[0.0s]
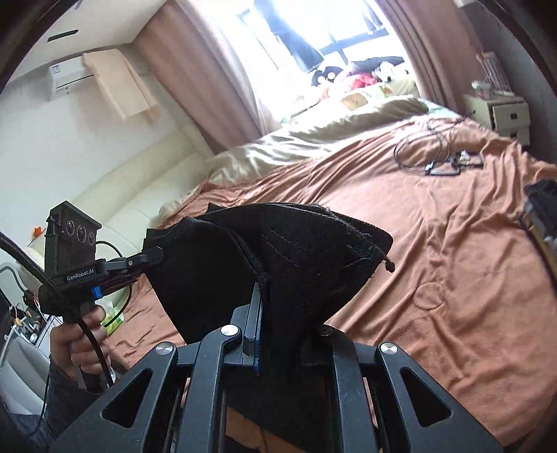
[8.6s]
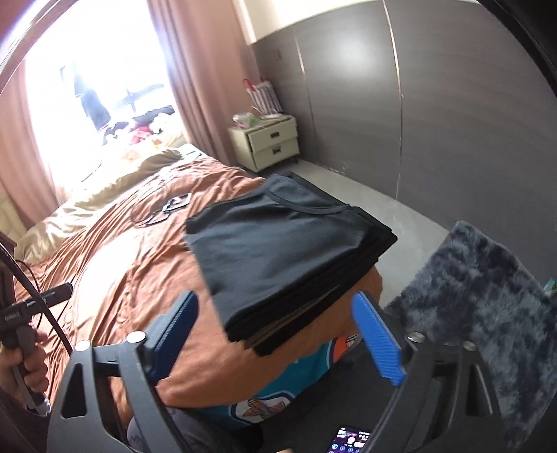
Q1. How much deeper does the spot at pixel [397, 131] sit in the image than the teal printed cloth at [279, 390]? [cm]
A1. 57.0

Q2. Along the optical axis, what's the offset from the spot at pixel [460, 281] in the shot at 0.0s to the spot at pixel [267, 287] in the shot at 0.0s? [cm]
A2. -11.6

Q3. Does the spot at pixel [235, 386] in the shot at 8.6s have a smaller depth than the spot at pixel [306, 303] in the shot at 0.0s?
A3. No

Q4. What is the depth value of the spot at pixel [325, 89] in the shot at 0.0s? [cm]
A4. 151.4

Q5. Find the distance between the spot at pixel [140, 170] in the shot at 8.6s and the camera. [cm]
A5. 104.0

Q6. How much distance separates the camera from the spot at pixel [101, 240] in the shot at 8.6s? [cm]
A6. 65.5

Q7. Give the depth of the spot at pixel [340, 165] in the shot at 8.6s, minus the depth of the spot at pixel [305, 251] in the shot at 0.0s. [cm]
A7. 145.4

